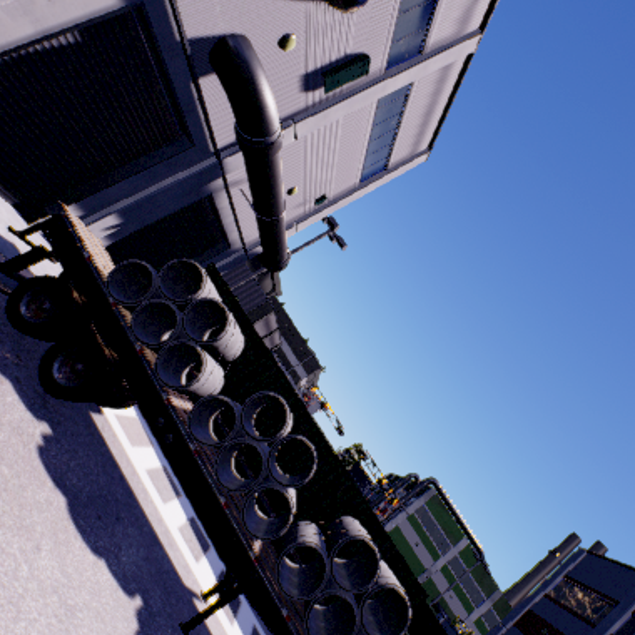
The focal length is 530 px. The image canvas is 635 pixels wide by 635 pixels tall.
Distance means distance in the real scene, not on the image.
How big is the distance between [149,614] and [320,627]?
296cm

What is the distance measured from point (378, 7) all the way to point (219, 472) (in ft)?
38.5

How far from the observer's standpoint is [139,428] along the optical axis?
46.1 ft

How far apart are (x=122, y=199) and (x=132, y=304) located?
6.29m

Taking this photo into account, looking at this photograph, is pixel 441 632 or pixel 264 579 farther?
pixel 441 632

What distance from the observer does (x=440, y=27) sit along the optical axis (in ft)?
51.3

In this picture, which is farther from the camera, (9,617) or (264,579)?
(264,579)

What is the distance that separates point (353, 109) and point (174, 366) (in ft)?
34.7

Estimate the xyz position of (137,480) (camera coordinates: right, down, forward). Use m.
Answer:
(-3.44, 3.14, 11.61)

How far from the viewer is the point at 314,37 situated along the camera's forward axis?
42.8ft

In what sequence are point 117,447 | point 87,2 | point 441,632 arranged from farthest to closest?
point 441,632 > point 117,447 > point 87,2

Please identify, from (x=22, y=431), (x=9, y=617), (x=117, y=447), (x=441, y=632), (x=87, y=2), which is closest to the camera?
(x=9, y=617)

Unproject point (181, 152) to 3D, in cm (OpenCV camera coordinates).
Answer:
(-354, -448, 1456)

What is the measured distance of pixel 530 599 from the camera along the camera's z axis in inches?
1416

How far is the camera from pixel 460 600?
248 feet

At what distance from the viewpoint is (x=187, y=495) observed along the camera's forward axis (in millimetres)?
9958

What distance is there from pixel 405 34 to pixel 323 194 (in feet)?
28.3

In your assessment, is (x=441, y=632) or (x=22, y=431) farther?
(x=441, y=632)

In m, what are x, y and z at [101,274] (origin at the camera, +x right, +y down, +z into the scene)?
(-3.82, -0.85, 10.30)

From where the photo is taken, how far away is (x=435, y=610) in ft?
244

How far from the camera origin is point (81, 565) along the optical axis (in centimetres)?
752

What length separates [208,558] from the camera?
13.1m

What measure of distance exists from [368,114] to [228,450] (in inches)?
516
